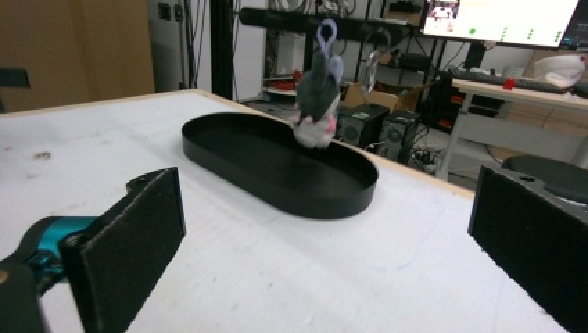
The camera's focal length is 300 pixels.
The surface at column 179, row 68 lies at a distance from the surface at column 205, row 250 of about 221.1 cm.
Looking through the camera, the surface at column 43, row 206 is about 29.7 cm away.
A string stretched from the surface at column 43, row 206 to the surface at column 473, row 260 would measure 42.4 cm.
